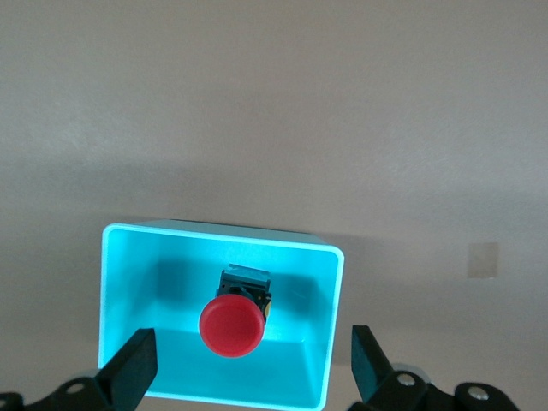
Is the spot at <520, 45> less than 0.11 meters out from the lens? Answer: No
I need to know if the spot at <285, 279> is closer than 0.4 meters to the camera. Answer: Yes
Find the depth of the spot at <59, 123>. Tell me briefly. Answer: About 0.255 meters from the camera.
Estimate the camera's range to the spot at <179, 181>. Tell me briefly. Answer: Looks like 0.258 meters.
What's the camera depth reading for the spot at <455, 79>? Tell me briefly. Answer: Roughly 0.246 meters.
Need depth of the spot at <297, 43> from the camera. Tell me briefly. Answer: The camera is 0.245 meters from the spot at <297, 43>.
Find the distance between the spot at <468, 212> and the camera. Tell me briefly. Answer: About 0.257 meters.
